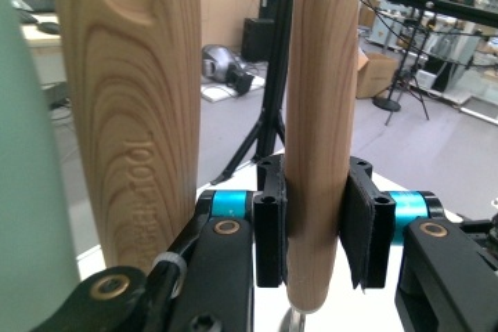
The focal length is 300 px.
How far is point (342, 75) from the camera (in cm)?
7.4
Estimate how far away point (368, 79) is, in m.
2.87
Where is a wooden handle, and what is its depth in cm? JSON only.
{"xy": [324, 39], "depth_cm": 7.0}
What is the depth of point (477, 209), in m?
1.80
